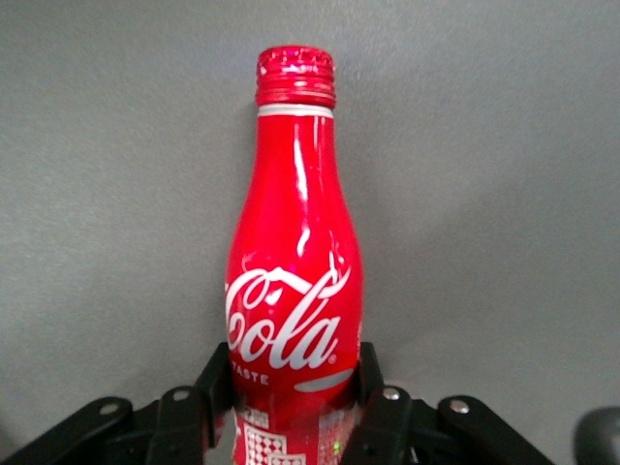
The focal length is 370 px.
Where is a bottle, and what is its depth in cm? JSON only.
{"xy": [294, 273], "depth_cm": 11.2}
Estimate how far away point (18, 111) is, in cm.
14.5
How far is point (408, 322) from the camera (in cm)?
17.5
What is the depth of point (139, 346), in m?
0.16
